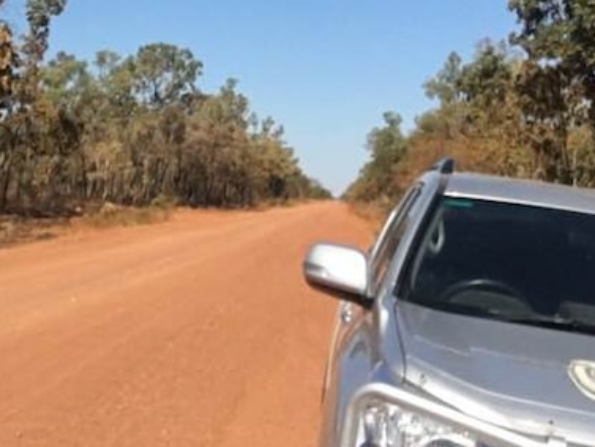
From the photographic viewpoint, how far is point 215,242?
26.3 meters

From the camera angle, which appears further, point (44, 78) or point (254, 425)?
point (44, 78)

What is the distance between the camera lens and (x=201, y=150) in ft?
231

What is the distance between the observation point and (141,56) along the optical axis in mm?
73739

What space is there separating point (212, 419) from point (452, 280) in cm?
372

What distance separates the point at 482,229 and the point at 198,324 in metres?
7.38

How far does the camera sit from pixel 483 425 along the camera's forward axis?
106 inches

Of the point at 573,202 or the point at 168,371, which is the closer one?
the point at 573,202

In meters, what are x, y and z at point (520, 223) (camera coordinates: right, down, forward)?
(0.98, 0.00, 4.49)

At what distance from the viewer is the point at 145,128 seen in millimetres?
63874

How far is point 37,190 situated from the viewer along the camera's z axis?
4791 cm

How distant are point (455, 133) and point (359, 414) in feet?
142

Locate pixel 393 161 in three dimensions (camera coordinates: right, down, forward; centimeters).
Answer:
(663, -430, 6934)

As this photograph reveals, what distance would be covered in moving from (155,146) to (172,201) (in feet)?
15.1

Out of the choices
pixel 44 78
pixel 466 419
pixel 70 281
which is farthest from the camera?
pixel 44 78

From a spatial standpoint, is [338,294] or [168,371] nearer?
[338,294]

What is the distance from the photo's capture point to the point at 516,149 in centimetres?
2921

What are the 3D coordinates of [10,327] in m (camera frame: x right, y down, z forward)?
(-3.01, 1.09, 10.24)

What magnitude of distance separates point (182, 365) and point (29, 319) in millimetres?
2539

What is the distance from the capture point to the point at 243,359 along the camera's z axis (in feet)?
32.0

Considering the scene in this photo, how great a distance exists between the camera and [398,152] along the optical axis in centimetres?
6934

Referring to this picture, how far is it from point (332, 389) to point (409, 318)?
44cm

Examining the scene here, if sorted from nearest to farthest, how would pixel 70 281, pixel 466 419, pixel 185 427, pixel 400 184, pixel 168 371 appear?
pixel 466 419, pixel 185 427, pixel 168 371, pixel 70 281, pixel 400 184
